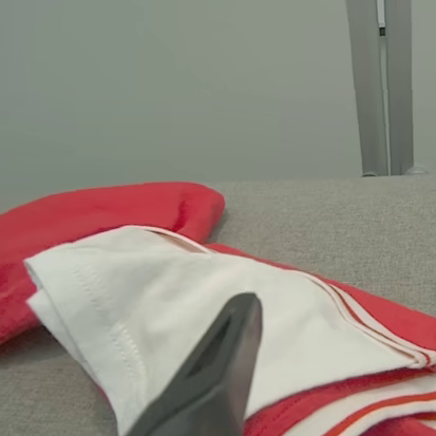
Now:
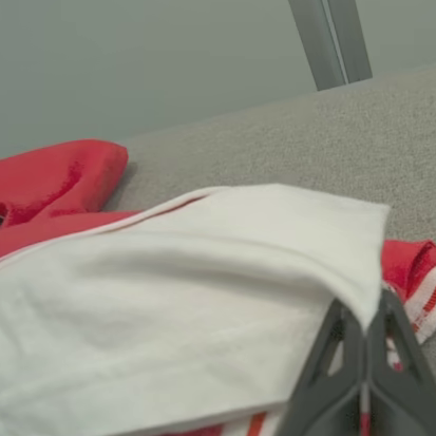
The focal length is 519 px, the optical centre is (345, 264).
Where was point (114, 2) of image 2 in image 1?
[202, 58]
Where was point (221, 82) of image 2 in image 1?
[277, 144]
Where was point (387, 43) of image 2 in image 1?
[432, 139]
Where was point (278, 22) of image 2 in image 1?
[340, 104]
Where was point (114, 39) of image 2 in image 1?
[192, 89]
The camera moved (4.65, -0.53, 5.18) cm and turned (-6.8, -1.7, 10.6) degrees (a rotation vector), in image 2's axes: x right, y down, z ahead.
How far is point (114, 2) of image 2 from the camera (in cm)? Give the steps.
Match in image 1: (202, 58)
Lens distortion: small
Without the rotation = (202, 58) rotated by (6.8, 1.7, -10.6) degrees = (169, 16)
Shift in x = 169 − 114 = 55 px
Pixels from centre = 169 − 345 = -176 px
Depth = (focal length × move right − pixels from centre × move ahead) ÷ shift = (519 × 4.65 − (-176) × 5.18) ÷ 55 = (2413.35 − (-911.68)) ÷ 55 = 3325.03 ÷ 55 = 60.5 cm
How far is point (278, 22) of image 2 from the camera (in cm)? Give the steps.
Match in image 1: (340, 104)
Lens distortion: small
Without the rotation = (340, 104) rotated by (6.8, 1.7, -10.6) degrees = (319, 37)
Shift in x = 319 − 278 = 41 px
Pixels from centre = 319 − 345 = -26 px
Depth = (focal length × move right − pixels from centre × move ahead) ÷ shift = (519 × 4.65 − (-26) × 5.18) ÷ 41 = (2413.35 − (-134.68)) ÷ 41 = 2548.03 ÷ 41 = 62.1 cm
